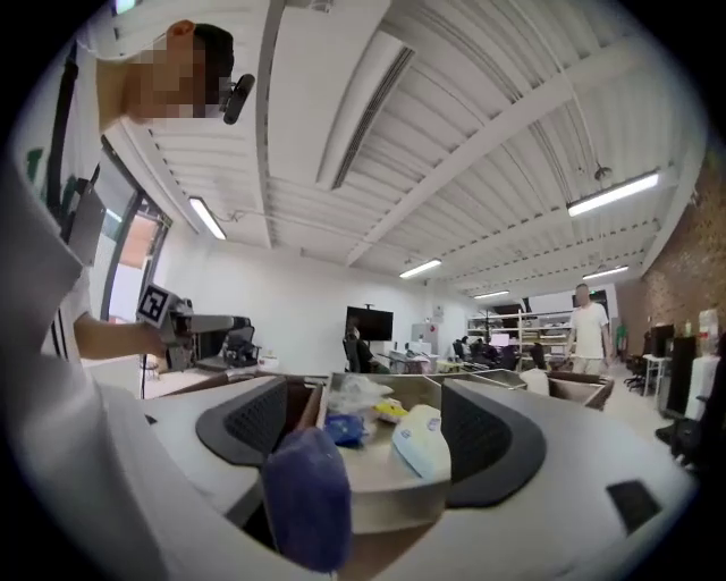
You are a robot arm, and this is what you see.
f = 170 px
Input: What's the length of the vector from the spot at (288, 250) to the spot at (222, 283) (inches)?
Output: 63.8 inches.
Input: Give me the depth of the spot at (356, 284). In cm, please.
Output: 451.1 centimeters.
